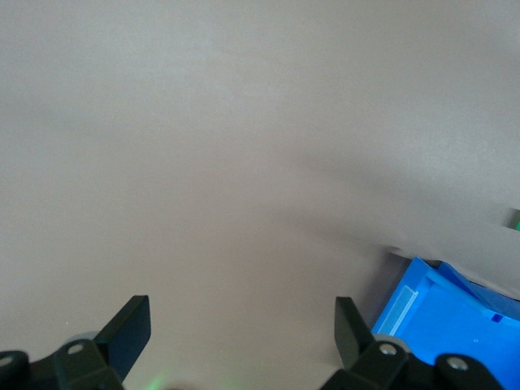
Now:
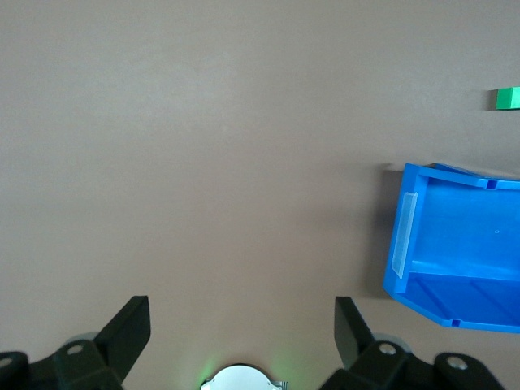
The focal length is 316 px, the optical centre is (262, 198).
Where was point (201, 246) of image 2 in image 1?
[184, 272]
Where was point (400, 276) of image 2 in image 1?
hidden
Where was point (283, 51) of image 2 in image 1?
[330, 107]
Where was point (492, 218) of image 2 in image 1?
[476, 327]
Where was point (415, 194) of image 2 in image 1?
[416, 293]
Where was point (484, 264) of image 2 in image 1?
hidden
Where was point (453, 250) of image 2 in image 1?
[430, 346]
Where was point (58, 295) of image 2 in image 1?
[14, 276]
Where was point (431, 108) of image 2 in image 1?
[455, 209]
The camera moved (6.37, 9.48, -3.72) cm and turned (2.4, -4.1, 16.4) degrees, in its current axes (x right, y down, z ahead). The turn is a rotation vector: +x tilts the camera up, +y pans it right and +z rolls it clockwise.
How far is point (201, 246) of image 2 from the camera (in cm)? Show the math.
In image 1: (184, 272)
Lens distortion: small
Corrected for the turn = (184, 272) rotated by (-2.4, 4.1, -16.4) degrees = (232, 301)
Disparity in y = 301 - 246 = 55 px
Pixels from centre = 301 - 198 = 103 px
Depth = (focal length × move down - pixels from centre × move ahead) / disparity = (316 × 9.48 - 103 × (-3.72)) / 55 = (2995.68 - (-383.16)) / 55 = 3378.84 / 55 = 61.4 cm
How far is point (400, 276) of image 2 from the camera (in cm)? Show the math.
In image 1: hidden, so can't triangulate
Depth by eye ≈ 53.2 cm
